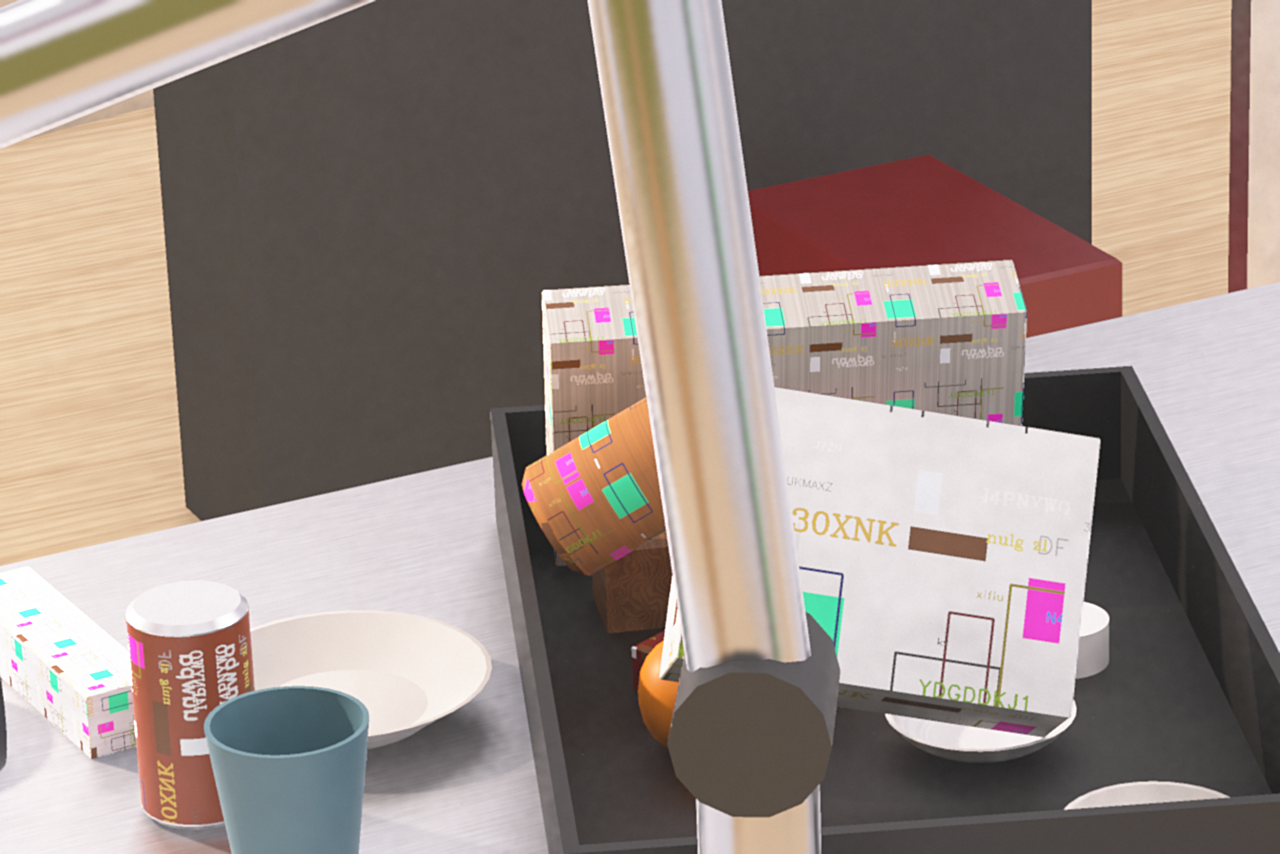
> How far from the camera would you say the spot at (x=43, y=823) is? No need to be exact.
~2.6 metres
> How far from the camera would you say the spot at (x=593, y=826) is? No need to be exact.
~2.5 metres
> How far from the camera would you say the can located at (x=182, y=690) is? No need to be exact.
~2.5 metres
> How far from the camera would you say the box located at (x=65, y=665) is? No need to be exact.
~2.7 metres
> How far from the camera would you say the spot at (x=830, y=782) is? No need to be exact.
~2.6 metres
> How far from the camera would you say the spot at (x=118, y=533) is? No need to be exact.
~4.5 metres
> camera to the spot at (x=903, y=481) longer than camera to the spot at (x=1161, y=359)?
no
